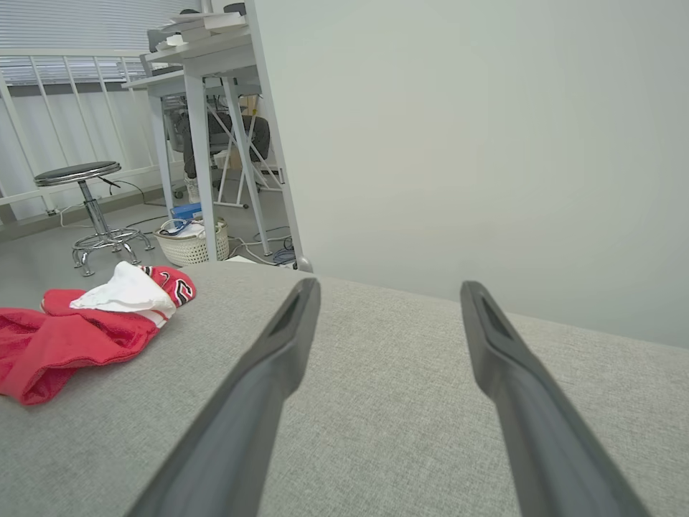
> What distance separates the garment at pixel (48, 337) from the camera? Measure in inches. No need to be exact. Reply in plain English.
The camera is 13 inches from the garment at pixel (48, 337).
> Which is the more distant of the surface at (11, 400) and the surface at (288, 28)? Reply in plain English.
The more distant is the surface at (288, 28).
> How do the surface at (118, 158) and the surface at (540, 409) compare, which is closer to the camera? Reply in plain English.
The surface at (540, 409) is the nearer one.
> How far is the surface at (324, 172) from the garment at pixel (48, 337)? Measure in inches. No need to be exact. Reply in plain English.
About 20 inches apart.
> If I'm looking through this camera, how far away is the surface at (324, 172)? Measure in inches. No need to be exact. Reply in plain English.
About 28 inches.
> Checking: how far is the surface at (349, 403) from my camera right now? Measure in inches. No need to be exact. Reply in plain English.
Depth: 10 inches.
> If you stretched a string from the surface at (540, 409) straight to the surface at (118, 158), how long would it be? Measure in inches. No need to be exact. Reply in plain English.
approx 133 inches
